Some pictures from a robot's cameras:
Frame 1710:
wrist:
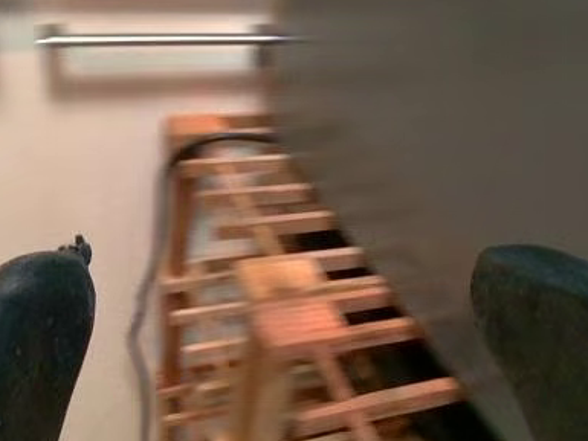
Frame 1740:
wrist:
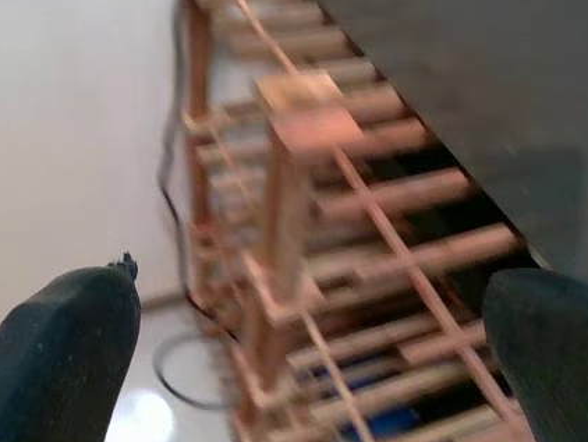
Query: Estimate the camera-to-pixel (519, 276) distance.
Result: 95 millimetres.
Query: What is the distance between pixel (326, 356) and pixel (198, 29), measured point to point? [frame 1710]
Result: 301 millimetres.
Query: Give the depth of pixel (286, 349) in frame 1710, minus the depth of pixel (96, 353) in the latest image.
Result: 278 millimetres.
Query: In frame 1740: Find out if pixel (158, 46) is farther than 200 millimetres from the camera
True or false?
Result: True.
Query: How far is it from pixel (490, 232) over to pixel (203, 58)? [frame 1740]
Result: 353 millimetres.
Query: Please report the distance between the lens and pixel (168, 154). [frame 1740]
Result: 655 millimetres.
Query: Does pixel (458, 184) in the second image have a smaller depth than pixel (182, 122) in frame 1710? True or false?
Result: True.
